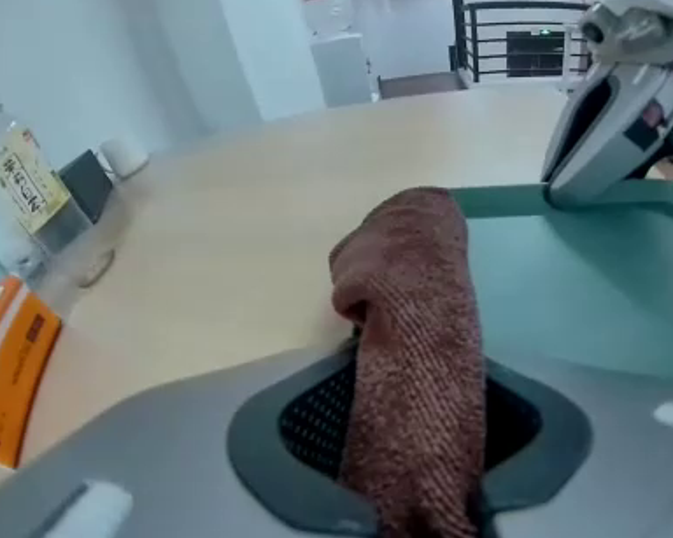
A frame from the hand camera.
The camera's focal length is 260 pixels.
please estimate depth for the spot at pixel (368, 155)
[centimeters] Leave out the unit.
26.0
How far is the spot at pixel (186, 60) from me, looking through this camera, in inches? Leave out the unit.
26.8
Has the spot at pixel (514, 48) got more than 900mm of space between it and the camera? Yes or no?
Yes.
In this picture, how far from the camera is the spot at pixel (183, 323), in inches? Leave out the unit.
7.3
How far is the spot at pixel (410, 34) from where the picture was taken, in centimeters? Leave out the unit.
300.1
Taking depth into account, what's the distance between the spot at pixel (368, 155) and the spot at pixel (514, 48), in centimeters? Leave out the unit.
397.3
